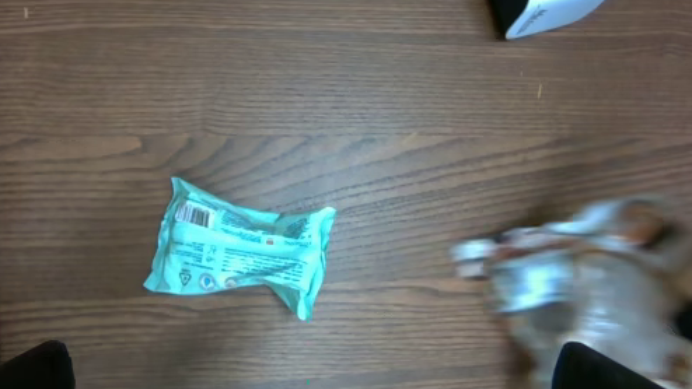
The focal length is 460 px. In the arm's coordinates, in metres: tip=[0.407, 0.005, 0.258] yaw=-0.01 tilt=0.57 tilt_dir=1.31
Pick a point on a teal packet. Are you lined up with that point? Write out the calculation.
Teal packet: pixel (230, 246)
Going straight down, the gripper lands at: (251, 285)
Offset right in the picture ~ -0.016 m
Offset up in the picture ~ 0.027 m
Picture right, in the arm's axes = (cos(yaw), sin(yaw)) = (cos(-0.01), sin(-0.01)) = (1.000, -0.010)
Picture up, in the arm's axes = (-sin(yaw), cos(yaw)) = (0.010, 1.000)
Move = offset right * picture right + offset up * picture up = -0.016 * (1.000, -0.010) + 0.027 * (0.010, 1.000) = (-0.016, 0.027) m
Goal = tip + move = (0.407, 0.005) + (-0.016, 0.027) = (0.391, 0.032) m
Distance to move = sqrt((-0.016)**2 + 0.027**2) = 0.031 m
Lined up (within 0.02 m)? 0.031 >= 0.02, so no
